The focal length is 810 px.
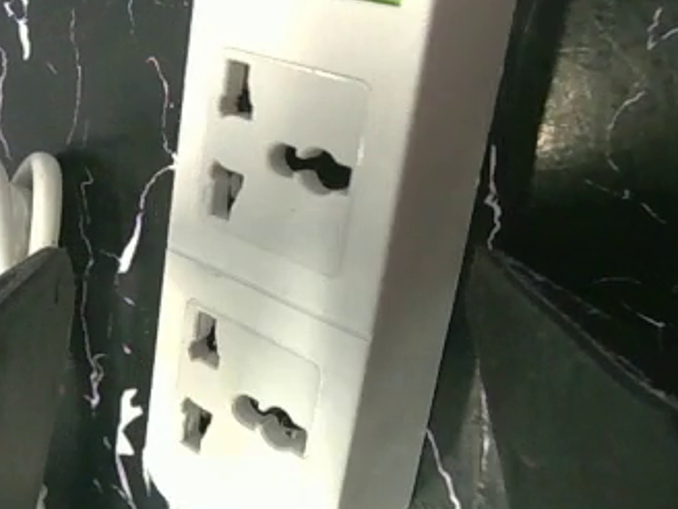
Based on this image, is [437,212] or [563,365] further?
[437,212]

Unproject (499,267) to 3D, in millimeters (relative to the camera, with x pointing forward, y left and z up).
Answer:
(135, -26, -2)

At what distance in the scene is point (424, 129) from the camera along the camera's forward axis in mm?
128

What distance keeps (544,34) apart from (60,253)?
0.306ft

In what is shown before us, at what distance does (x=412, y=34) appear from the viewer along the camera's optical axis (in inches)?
4.77

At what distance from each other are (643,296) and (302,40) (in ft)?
0.237

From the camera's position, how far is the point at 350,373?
14.1 centimetres

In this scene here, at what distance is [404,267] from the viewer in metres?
0.138

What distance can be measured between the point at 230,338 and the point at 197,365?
1.1 cm

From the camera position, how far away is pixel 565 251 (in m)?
0.148

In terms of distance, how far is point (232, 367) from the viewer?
0.514 feet

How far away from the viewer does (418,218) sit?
136mm

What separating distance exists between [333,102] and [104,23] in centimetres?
9.8

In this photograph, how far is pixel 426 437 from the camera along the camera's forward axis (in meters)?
0.173

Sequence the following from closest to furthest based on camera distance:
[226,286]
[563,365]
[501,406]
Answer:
[563,365], [501,406], [226,286]

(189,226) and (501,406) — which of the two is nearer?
(501,406)

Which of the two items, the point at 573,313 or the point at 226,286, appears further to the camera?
the point at 226,286

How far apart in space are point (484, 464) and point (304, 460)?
0.126 ft

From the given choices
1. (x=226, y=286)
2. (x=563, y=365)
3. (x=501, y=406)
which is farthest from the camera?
(x=226, y=286)

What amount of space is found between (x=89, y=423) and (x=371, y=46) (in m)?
0.159

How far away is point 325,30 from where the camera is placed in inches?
5.10

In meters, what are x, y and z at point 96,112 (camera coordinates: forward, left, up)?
(0.210, 0.065, 0.038)

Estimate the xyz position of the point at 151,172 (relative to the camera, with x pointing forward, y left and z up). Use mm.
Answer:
(202, 48, 21)
